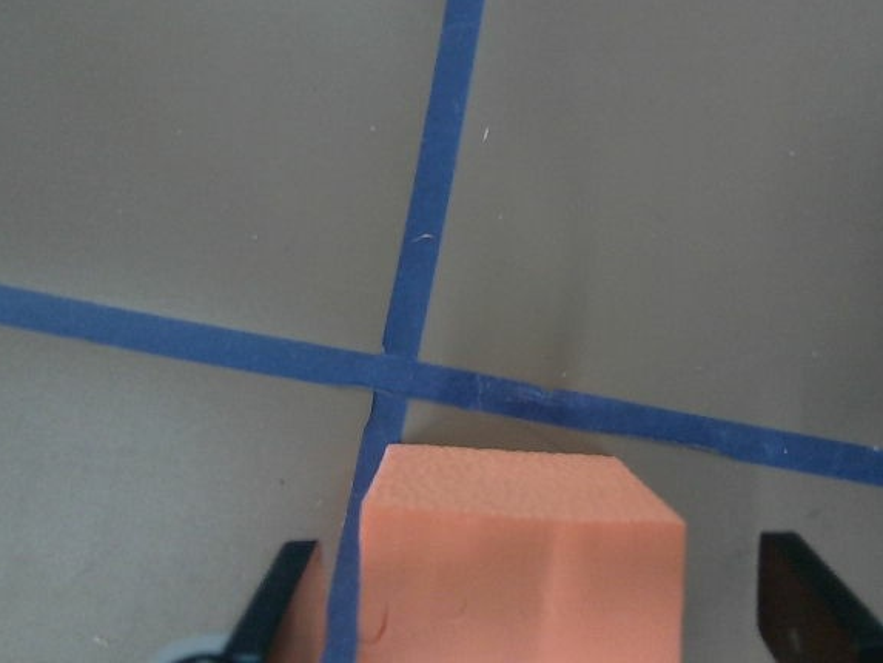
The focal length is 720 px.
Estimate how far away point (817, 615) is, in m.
0.119
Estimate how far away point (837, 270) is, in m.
0.195
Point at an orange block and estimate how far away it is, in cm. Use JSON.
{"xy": [501, 555], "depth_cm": 12.5}
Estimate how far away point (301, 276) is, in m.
0.189
